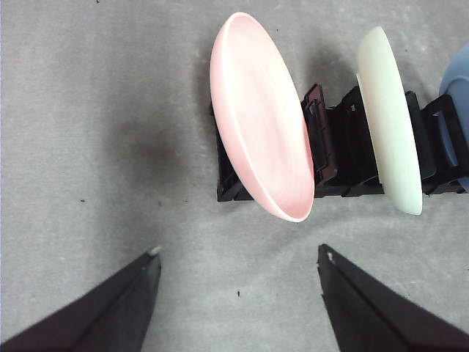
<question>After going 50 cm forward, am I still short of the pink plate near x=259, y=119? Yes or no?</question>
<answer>No</answer>
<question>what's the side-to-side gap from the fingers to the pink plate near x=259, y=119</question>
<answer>Maybe 0.02 m right.</answer>
